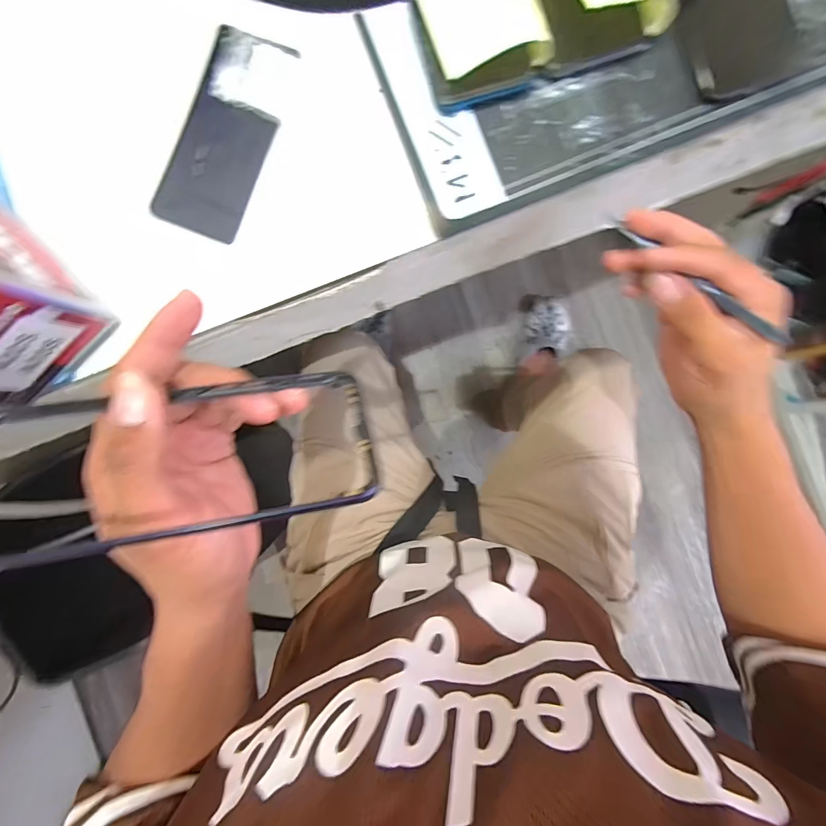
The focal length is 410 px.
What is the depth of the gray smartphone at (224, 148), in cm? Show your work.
Edges: (266, 39), (190, 232)
Real span across the view ≈ 14.9 cm
Apparent span = √((266 − 190)² + (232 − 39)²) = 207 px
Depth = focal length × real span / apparent span = 410 × 14.9 / 207 = 29.5 cm
